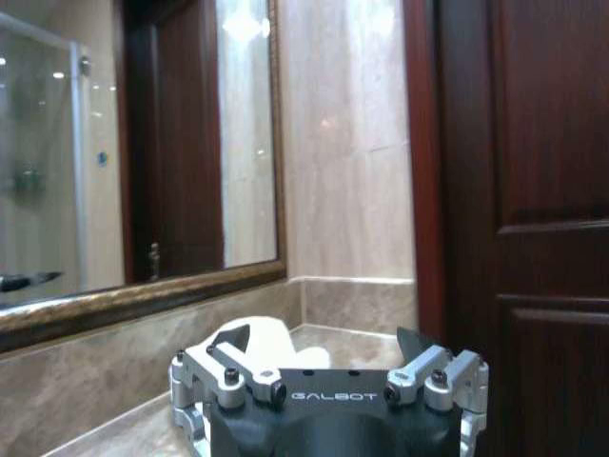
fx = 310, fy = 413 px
point (108,72) range from camera ... 65.8 in.
point (142,339) depth estimate ... 23.3 in.
depth order point (523,275) vs point (313,223) - farther ... Point (313,223).
